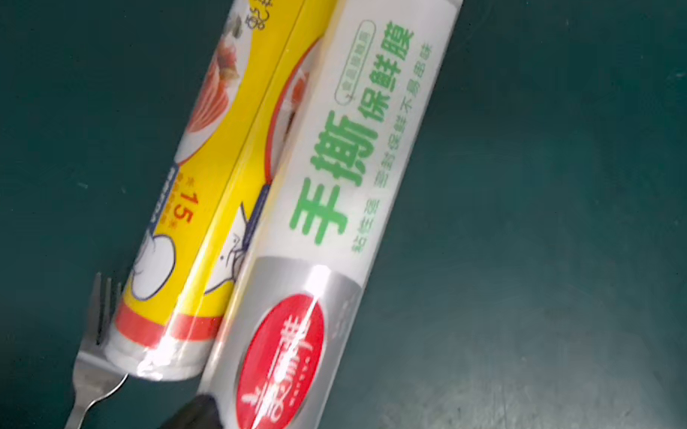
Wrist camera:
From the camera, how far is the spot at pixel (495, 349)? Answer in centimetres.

About 23.0 centimetres.

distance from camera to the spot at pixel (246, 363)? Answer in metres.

About 0.199 metres.

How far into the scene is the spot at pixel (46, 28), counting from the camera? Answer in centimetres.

About 26.4 centimetres.

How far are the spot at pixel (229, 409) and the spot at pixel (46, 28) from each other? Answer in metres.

About 0.184 metres.

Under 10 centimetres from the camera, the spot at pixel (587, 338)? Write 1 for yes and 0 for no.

0

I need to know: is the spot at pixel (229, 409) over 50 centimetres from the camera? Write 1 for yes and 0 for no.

0

